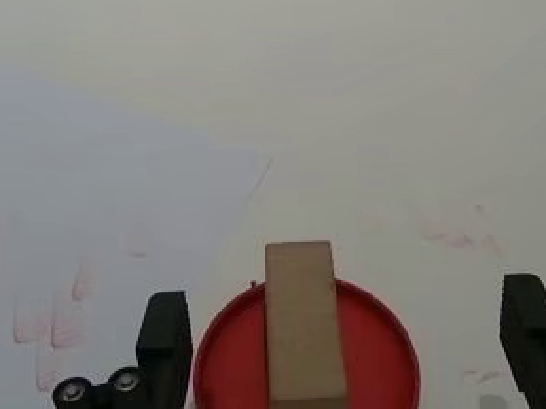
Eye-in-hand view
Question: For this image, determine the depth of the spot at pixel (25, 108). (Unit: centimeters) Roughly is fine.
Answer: 30

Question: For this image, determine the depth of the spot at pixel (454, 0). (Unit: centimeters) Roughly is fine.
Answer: 36

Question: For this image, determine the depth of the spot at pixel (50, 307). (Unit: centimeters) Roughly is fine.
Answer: 24

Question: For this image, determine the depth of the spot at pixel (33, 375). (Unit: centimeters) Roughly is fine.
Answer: 23

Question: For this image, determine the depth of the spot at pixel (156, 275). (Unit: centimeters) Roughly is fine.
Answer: 25

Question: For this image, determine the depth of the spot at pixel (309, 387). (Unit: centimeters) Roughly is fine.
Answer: 18

